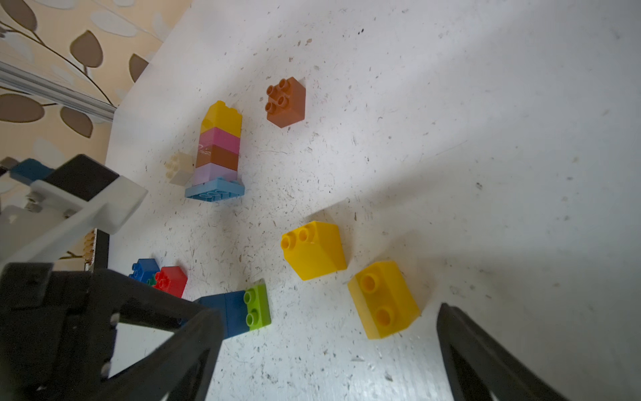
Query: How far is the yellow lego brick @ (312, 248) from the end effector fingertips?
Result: 2.3 inches
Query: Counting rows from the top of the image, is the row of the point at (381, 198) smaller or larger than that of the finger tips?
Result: smaller
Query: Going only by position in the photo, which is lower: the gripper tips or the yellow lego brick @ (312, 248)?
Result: the gripper tips
